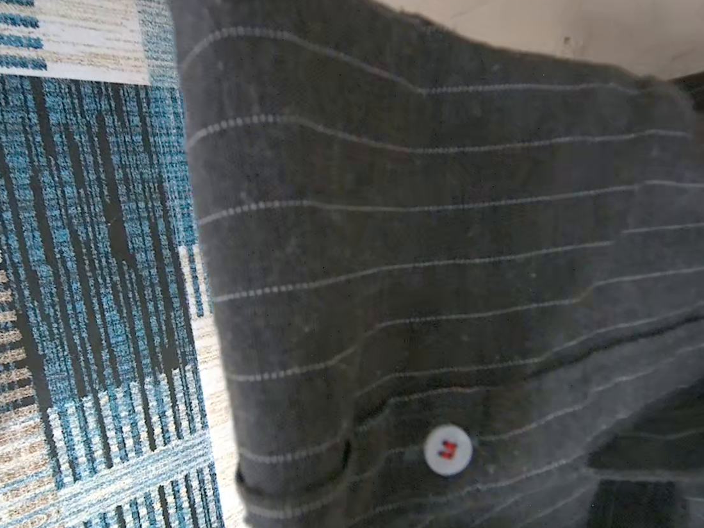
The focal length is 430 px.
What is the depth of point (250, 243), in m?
0.06
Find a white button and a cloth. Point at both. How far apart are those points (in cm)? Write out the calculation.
White button: at (448, 444), depth: about 10.1 cm
Cloth: at (589, 263), depth: about 10.4 cm
Gap in the image plane: about 5.4 cm
Depth gap = 10.4 - 10.1 = 0.3 cm
Straight-line distance = sqrt(gap in the image plane^2 + depth gap^2) = sqrt(5.4^2 + 0.3^2) = 5.4 cm
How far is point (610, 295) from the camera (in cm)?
11.0
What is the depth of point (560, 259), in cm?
10.0
